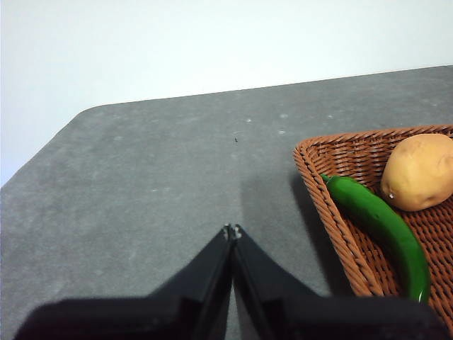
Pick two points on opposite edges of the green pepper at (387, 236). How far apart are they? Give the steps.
True span ≈ 12.4 cm
Opposite edges: (343, 176), (429, 291)
Span in pixels = √((429 − 343)² + (291 − 176)²) = 144 px
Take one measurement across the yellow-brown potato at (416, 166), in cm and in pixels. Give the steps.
True span ≈ 7.2 cm
Opposite edges: (416, 135), (416, 210)
Span in pixels = 210 − 135 = 75 px
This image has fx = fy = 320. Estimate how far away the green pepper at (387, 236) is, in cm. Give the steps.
Distance = focal length × true span ÷ span in pixels = 320 × 12.4 ÷ 144 = 27.6 cm
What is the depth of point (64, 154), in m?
0.539
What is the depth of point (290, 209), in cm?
35.3
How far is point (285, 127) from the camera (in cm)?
54.5
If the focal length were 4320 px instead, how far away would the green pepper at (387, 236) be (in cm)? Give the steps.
Distance = focal length × true span ÷ span in pixels = 4320 × 12.4 ÷ 144 = 372.0 cm
